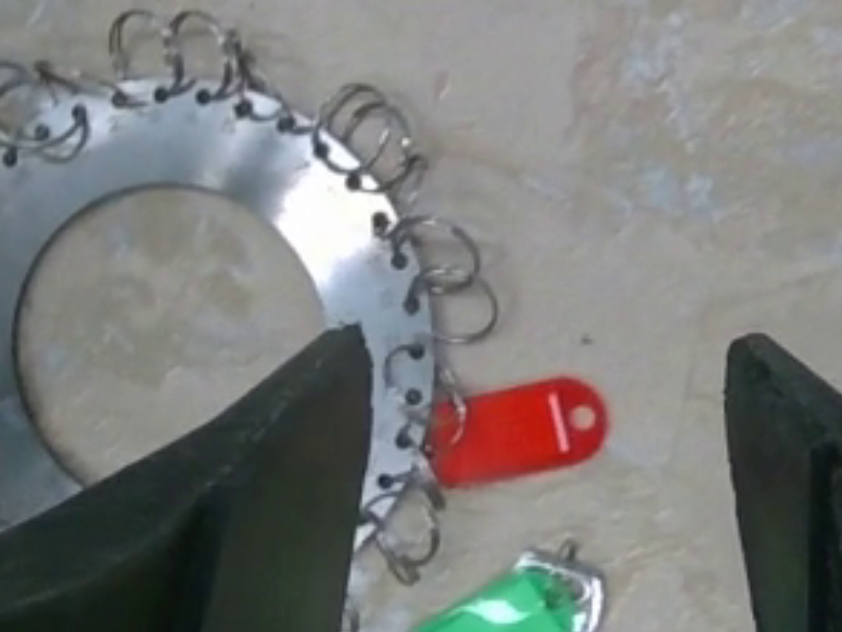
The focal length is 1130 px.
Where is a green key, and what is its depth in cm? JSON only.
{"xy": [518, 619], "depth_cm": 28.2}
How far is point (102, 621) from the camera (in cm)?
6.5
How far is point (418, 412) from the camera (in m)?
0.286
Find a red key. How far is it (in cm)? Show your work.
Position in the image: (550, 423)
Endpoints: (431, 448), (606, 414)
Size in the image = sqrt((606 - 431)^2 + (448 - 414)^2) = 178 px
True size: about 4.5 cm
Depth = focal length * true size / size in the image = 1130 * 4.5 / 178 = 28.6 cm
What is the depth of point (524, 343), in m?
0.284
